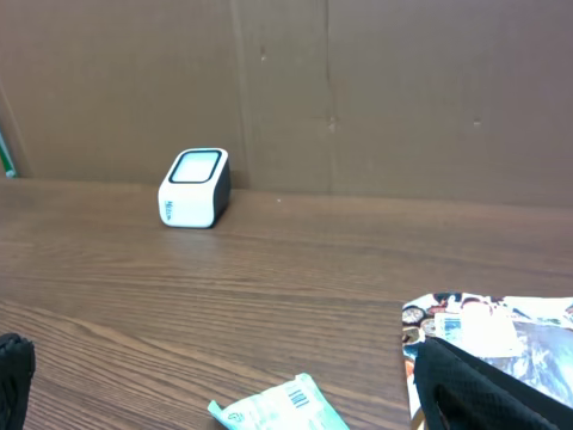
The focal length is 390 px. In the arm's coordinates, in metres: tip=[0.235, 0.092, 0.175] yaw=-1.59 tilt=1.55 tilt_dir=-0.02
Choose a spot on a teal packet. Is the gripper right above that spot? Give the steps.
Teal packet: pixel (291, 406)
Going straight down, the gripper lands: below the image
Error right in the image ≈ 0.021 m
Error up in the image ≈ 0.112 m
Image right, in the arm's axes = (cos(yaw), sin(yaw)) = (cos(-1.59), sin(-1.59)) = (-0.019, -1.000)
Image up, in the arm's axes = (-sin(yaw), cos(yaw)) = (1.000, -0.019)
Move = error right * image right + error up * image up = 0.021 * (-0.019, -1.000) + 0.112 * (1.000, -0.019) = (0.112, -0.023) m
Target = tip + move = (0.235, 0.092) + (0.112, -0.023) = (0.347, 0.069) m
Length of the move = sqrt(0.112^2 + (-0.023)^2) = 0.114 m
Lined up (within 0.02 m)? 0.114 >= 0.02, so no
